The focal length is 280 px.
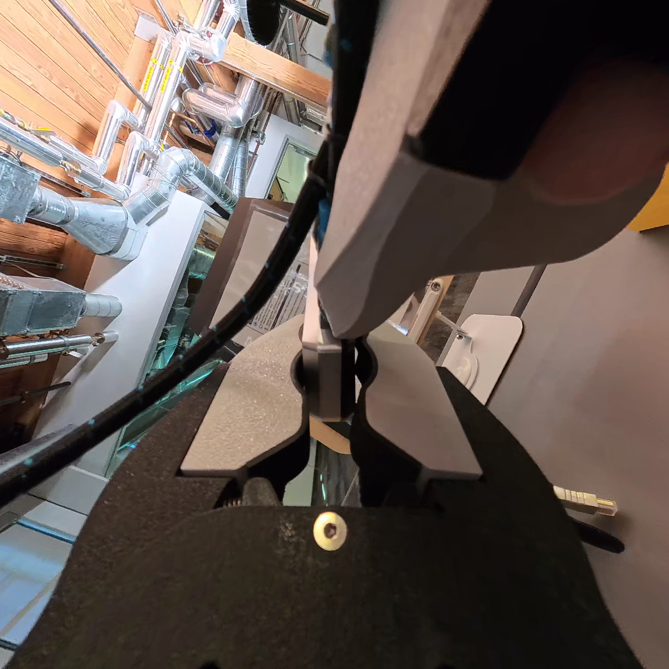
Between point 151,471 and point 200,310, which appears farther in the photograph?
point 200,310

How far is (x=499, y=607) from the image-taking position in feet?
0.14

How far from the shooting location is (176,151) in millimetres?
2388

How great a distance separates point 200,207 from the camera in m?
2.61

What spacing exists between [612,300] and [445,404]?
32.0 centimetres

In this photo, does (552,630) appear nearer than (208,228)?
Yes

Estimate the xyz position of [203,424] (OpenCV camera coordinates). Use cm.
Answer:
(-3.4, 2.3, 7.3)

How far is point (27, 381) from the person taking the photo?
9.022 ft

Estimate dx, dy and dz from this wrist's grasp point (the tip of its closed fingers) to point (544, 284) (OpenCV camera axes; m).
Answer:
(0.284, -0.058, 0.234)

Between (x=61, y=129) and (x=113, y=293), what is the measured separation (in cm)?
131.8

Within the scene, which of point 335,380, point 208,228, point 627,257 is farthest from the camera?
point 208,228

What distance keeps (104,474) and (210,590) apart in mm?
3901

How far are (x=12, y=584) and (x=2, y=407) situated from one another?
59.61 inches

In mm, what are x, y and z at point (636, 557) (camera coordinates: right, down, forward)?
(201, 149, 187)

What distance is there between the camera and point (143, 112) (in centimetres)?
238.9

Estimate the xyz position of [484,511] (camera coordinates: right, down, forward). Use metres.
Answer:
(0.030, 0.035, 0.056)

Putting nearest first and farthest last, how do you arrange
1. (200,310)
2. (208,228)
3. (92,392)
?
(200,310) < (92,392) < (208,228)

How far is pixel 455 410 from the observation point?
0.257 feet

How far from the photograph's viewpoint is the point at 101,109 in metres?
2.45

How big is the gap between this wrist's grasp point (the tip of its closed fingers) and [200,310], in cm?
49.4

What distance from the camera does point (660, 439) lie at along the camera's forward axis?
20.1 cm

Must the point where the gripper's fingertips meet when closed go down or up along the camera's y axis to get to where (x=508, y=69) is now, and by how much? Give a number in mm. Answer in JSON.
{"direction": "up", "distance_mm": 17}

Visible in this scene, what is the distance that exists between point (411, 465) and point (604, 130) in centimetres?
6.6

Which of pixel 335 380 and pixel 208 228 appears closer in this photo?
pixel 335 380

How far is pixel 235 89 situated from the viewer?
314.7 centimetres

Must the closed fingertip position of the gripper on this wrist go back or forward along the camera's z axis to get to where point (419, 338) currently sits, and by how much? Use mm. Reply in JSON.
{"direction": "forward", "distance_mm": 224}

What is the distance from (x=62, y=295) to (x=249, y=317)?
9.010 feet
